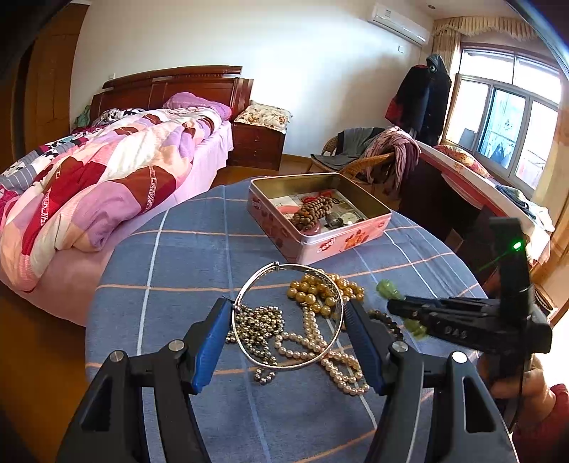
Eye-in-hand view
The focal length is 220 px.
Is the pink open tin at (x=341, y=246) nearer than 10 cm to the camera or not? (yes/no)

no

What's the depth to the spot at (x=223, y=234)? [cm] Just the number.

28.4

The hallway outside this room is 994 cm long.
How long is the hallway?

994 cm long

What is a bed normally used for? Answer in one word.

Sleeping

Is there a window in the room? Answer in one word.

Yes

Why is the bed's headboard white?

The headboard is not white; it is dark brown.

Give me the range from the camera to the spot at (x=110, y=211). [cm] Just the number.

38.3

